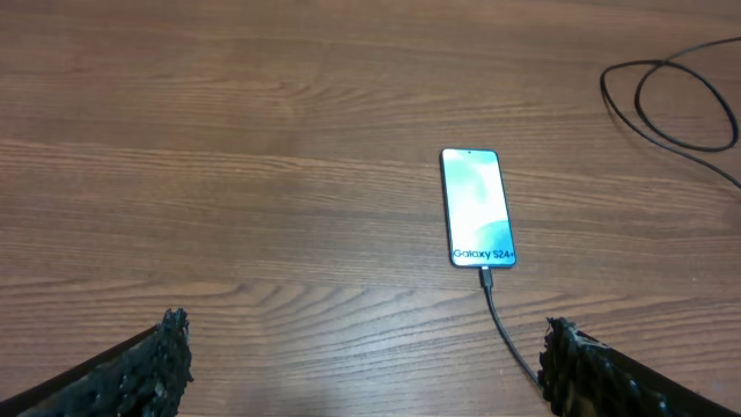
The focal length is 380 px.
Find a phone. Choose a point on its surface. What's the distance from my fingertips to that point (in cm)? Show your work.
Where the fingertips would meet: at (367, 342), depth ≈ 9.5 cm
Phone: at (479, 229), depth ≈ 43.8 cm
Ahead = object depth - fingertip depth = 43.8 - 9.5 = 34.3 cm
Right of the fingertips ≈ 12.7 cm
Down from the fingertips ≈ -0.9 cm
Straight-line distance = √(ahead² + right² + down²) = √(34.3² + 12.7² + (-0.9)²) = 36.6 cm
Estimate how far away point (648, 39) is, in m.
0.649
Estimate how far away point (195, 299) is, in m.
0.380
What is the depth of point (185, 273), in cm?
39.0
